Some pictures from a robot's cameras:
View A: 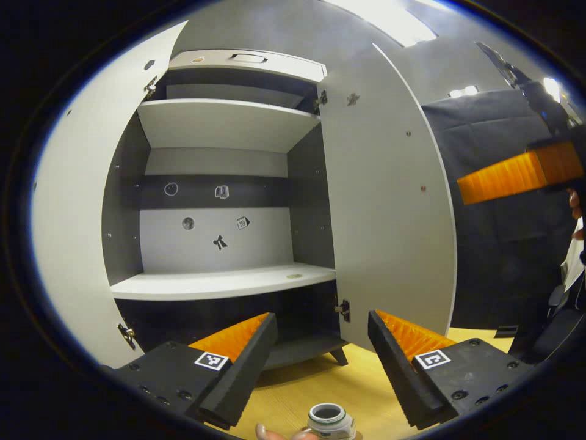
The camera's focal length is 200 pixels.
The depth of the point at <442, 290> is 7.3 inches.
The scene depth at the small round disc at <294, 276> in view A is 16.3 inches.
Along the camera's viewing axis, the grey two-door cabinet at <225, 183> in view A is 24.0 inches out.
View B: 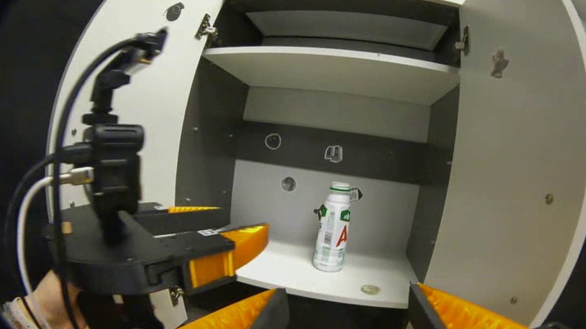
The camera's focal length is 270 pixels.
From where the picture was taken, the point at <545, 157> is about 5.0 inches away.
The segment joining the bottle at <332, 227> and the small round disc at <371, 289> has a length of 5.8 inches.
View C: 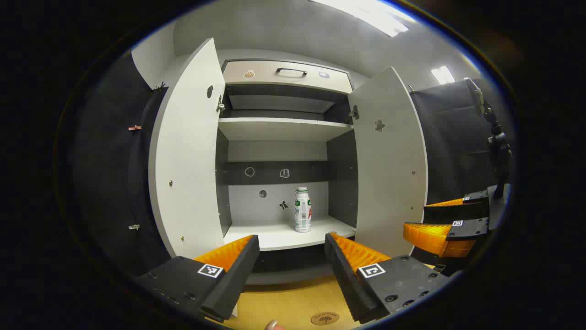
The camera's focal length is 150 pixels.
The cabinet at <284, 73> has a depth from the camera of 18.3 inches.
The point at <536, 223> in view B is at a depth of 5.0 inches.
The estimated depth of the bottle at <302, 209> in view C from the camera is 21.0 inches.
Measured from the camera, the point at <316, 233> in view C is 20.1 inches away.
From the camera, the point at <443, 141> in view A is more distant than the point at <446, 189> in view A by 25.1 inches.
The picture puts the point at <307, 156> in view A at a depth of 22.1 inches.
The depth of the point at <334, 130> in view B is 24.3 inches.
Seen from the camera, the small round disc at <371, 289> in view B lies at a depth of 15.0 inches.
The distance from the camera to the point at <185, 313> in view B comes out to 17.2 inches.
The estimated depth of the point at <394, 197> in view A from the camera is 10.5 inches.
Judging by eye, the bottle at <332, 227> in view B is 18.0 inches from the camera.
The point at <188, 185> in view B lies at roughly 19.3 inches from the camera.
